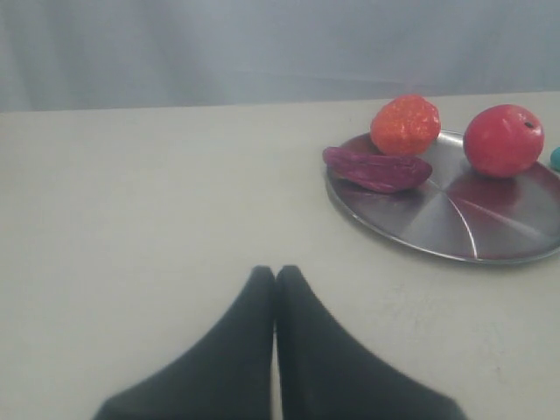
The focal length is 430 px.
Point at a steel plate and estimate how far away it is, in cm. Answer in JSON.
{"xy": [465, 216], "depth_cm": 43.0}
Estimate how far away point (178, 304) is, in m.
0.338
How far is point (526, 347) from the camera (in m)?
0.307
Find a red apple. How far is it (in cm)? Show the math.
Location: (504, 136)
Edge pixels: (487, 110), (520, 171)
Apparent span = √((520 − 487)² + (171 − 110)²) = 69 px
Physical span ≈ 7.5 cm
Distance from the camera = focal length × physical span ÷ apparent span = 430 × 7.5 ÷ 69 = 46.7 cm
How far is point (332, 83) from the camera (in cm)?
83.7
